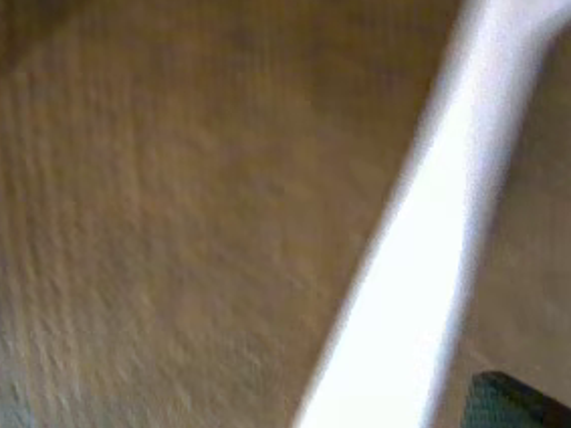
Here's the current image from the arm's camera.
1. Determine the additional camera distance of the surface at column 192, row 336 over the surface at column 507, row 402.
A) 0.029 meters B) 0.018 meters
A) 0.029 meters
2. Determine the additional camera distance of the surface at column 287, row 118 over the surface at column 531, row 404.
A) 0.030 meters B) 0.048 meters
A) 0.030 meters
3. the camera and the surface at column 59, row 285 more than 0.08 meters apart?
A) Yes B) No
A) Yes
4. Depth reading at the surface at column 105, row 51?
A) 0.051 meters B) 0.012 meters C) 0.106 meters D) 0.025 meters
C) 0.106 meters
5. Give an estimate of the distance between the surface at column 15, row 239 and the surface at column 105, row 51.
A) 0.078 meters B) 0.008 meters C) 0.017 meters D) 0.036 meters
D) 0.036 meters
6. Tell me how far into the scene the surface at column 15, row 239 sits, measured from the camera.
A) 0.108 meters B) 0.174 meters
A) 0.108 meters
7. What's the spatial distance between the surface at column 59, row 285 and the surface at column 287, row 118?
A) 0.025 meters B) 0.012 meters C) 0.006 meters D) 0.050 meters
D) 0.050 meters
